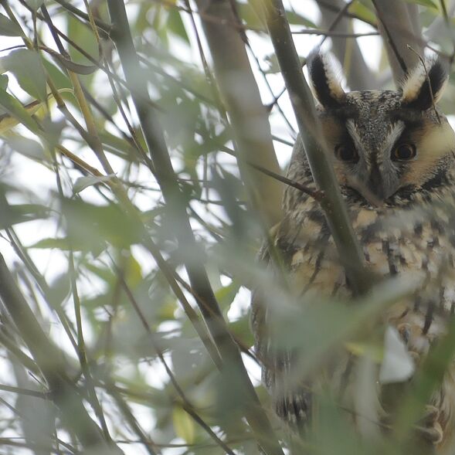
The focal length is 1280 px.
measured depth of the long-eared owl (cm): 89.6
